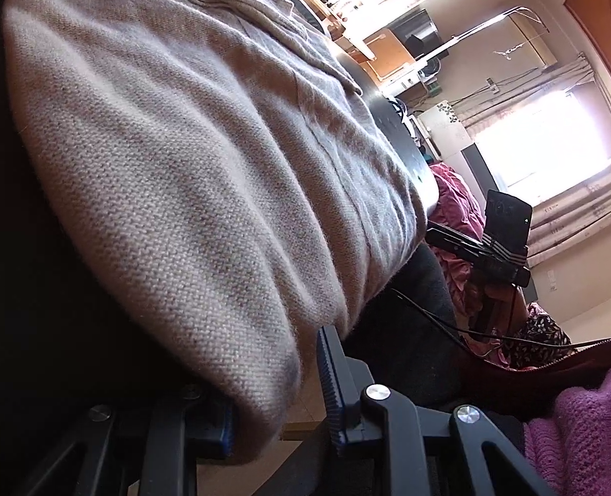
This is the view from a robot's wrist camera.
* **depth reading for the spot at pixel (53, 172):** 5.8 cm
* **depth reading for the spot at pixel (535, 172):** 252.0 cm
* **depth reading for the spot at pixel (44, 377):** 6.0 cm
* **depth reading for the spot at pixel (387, 414):** 6.9 cm
